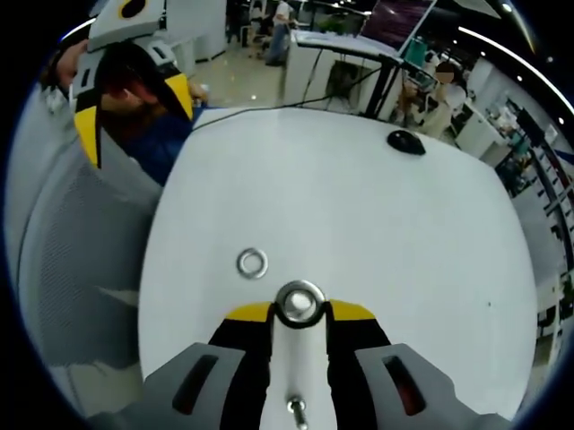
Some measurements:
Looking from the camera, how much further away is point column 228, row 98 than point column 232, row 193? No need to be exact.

Subtracting the depth of point column 232, row 193 from that of point column 228, row 98 gives 157 centimetres.

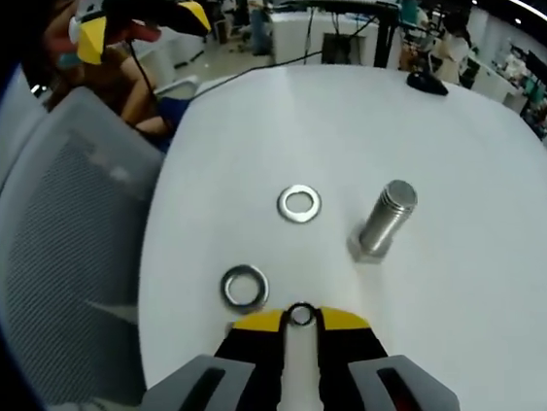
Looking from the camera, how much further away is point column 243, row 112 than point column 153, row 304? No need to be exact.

Subtracting the depth of point column 153, row 304 from that of point column 243, row 112 gives 13 centimetres.

